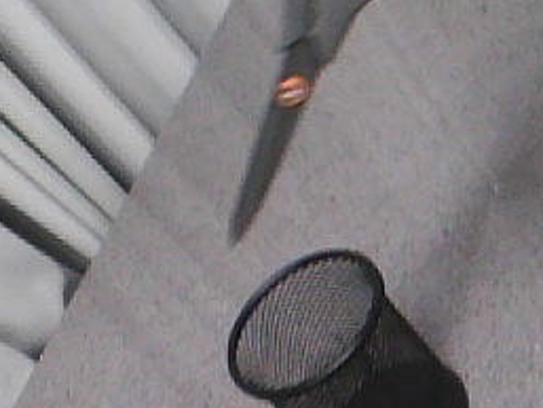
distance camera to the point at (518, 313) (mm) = 560
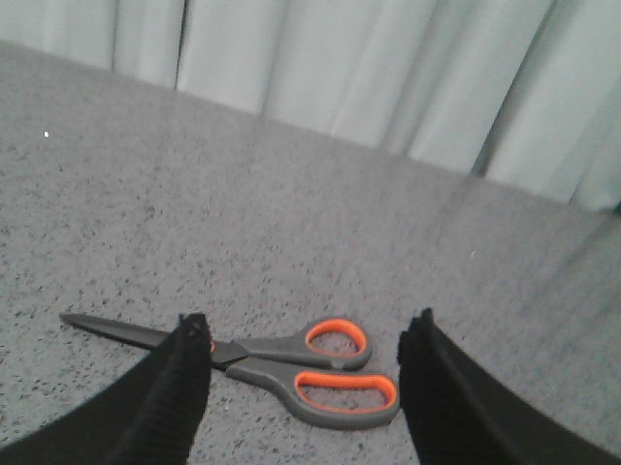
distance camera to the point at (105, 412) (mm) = 72
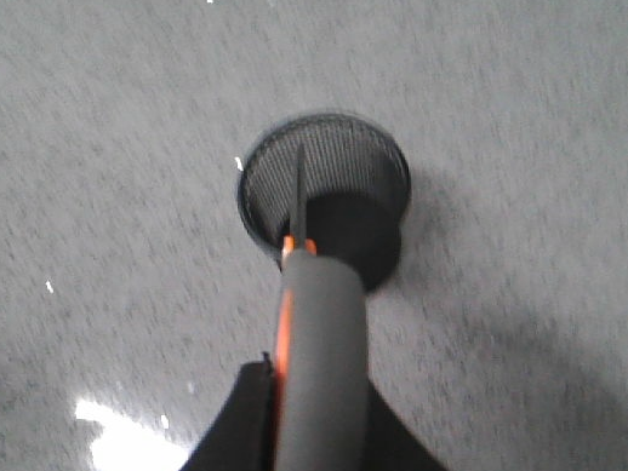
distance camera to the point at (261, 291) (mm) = 391
